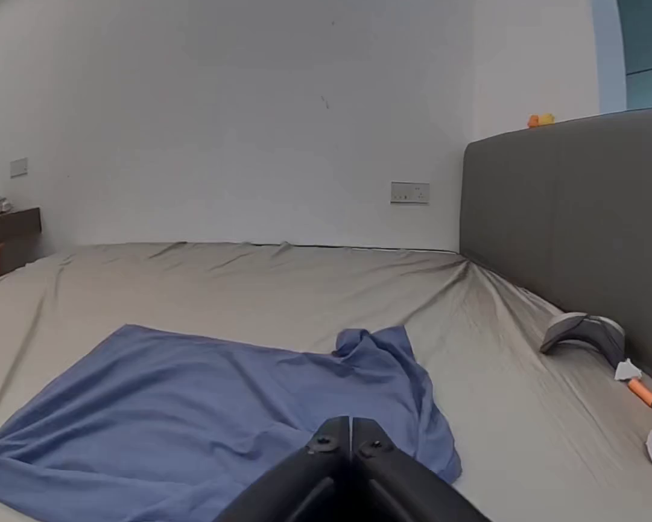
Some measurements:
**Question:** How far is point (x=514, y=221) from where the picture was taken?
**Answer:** About 0.97 m

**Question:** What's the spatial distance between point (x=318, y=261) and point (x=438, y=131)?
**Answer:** About 0.82 m

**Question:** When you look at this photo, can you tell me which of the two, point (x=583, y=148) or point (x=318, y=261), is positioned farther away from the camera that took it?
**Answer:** Point (x=318, y=261)

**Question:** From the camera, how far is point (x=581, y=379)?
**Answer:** About 0.46 m

